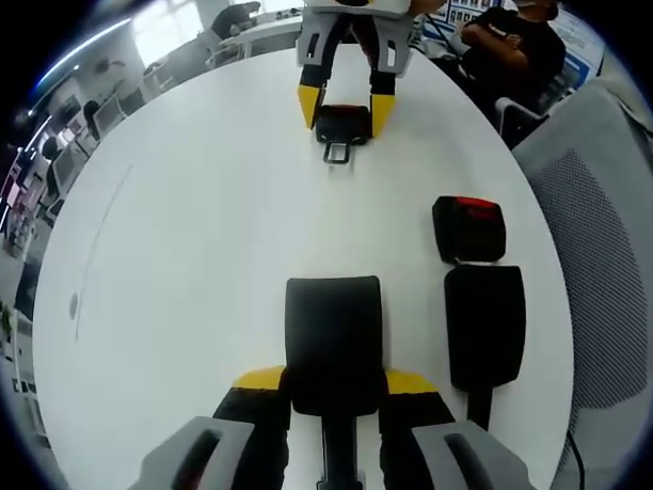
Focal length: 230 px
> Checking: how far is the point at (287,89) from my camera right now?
It's about 27.6 centimeters away.
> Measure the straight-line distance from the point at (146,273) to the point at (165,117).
roughly 35.4 centimeters
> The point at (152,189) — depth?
Approximately 21.0 centimeters.
